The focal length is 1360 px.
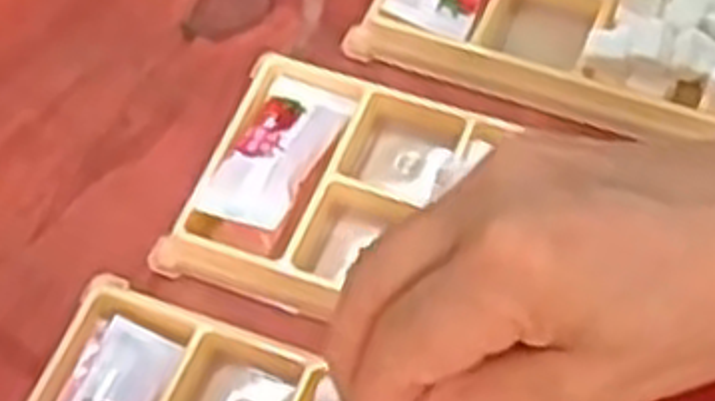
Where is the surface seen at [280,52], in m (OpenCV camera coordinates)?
(-0.024, -0.047, 0.445)

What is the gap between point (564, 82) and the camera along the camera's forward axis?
0.414 meters

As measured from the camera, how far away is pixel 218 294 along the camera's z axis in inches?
15.86

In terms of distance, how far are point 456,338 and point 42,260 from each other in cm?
16.2

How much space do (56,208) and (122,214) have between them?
2.0 centimetres

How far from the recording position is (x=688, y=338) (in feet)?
0.971

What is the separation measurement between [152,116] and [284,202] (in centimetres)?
6.2

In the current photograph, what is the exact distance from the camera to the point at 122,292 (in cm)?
39.8

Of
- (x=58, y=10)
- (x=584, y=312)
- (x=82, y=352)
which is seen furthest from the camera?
(x=58, y=10)

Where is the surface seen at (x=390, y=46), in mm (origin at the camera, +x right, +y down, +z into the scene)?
(11, -48, 431)

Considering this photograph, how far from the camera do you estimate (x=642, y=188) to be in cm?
29.8

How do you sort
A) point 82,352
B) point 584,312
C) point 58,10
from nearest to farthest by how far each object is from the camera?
point 584,312 < point 82,352 < point 58,10

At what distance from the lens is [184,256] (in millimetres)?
405

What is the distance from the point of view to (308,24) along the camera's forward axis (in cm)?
44.9

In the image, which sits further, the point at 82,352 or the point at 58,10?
the point at 58,10

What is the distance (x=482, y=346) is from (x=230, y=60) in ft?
0.575

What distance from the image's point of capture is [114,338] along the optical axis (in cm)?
39.1

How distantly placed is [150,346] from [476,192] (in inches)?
4.94

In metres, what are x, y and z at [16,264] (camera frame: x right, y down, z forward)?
(-0.100, 0.019, 0.417)

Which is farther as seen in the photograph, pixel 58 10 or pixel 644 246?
pixel 58 10

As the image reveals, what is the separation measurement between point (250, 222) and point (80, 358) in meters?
0.061

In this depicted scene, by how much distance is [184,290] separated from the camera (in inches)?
15.91
